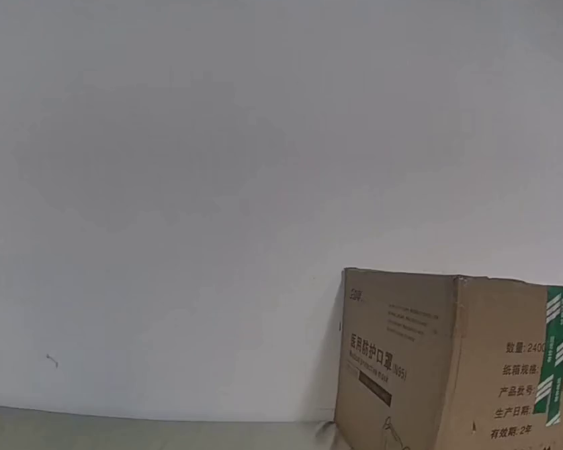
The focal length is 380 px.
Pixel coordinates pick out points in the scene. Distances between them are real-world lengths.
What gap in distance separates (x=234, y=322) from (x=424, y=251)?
680mm

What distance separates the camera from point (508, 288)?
0.605m

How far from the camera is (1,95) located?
1064mm

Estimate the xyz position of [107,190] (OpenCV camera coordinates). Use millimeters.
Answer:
(-527, -122, 1098)

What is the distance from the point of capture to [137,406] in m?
1.035

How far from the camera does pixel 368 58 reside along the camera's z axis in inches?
51.08

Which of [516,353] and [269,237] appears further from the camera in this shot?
[269,237]

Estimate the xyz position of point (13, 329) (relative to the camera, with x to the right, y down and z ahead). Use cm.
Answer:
(-85.9, 30.3, 99.0)

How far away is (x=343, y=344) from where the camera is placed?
113.8 centimetres

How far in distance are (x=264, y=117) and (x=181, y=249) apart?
0.495 meters

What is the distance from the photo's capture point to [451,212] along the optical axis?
1.295 metres

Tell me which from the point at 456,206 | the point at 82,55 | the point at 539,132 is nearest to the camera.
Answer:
the point at 82,55

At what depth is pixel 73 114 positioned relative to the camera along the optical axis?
43.42 inches

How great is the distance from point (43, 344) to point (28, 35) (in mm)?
1112

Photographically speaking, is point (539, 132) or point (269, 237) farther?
point (539, 132)

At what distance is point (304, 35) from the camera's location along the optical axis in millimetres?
1266

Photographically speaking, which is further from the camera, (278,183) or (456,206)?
(456,206)

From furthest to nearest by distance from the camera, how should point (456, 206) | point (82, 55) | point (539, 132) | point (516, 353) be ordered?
point (539, 132), point (456, 206), point (82, 55), point (516, 353)

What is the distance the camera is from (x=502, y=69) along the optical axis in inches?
55.64

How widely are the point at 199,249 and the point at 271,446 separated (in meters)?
0.608

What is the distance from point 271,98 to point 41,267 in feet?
2.976

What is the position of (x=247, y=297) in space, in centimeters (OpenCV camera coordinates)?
(-10.2, 21.8, 113.9)

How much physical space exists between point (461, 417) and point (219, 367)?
75.0 cm
